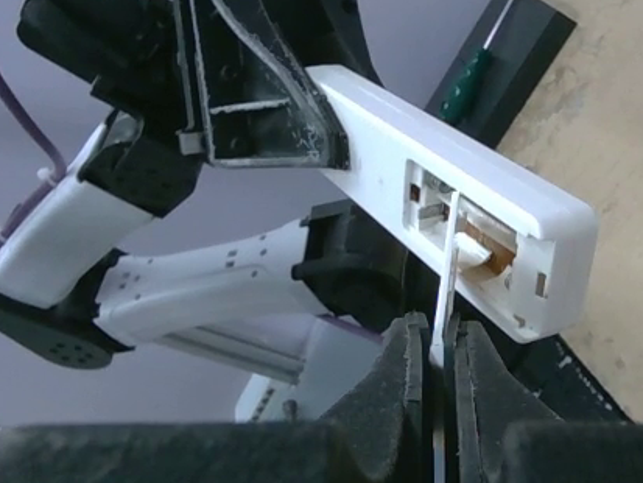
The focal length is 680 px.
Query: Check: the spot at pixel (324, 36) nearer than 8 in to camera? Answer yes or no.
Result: No
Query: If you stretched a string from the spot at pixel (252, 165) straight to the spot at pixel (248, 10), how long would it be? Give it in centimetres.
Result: Approximately 6.0 cm
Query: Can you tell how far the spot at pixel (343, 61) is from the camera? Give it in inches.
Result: Approximately 10.5 in
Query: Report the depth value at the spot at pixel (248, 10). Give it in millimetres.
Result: Approximately 264 mm
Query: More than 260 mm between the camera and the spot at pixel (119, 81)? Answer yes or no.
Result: Yes
